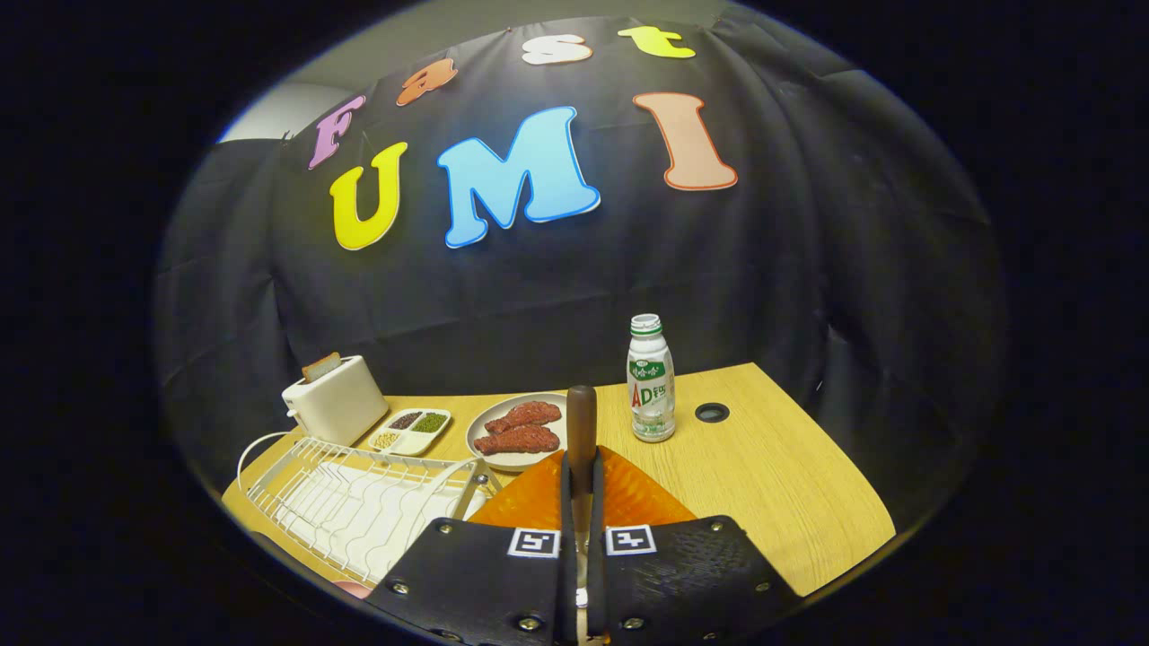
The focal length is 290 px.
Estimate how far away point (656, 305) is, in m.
0.552
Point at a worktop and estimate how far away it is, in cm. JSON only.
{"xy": [789, 484], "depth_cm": 22.8}
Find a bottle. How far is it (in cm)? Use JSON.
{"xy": [652, 381], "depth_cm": 34.7}
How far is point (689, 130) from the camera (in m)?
0.426
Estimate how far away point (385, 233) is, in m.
0.556
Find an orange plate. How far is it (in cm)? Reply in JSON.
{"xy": [628, 493], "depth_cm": 9.6}
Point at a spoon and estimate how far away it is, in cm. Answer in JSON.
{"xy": [581, 429], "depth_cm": 11.7}
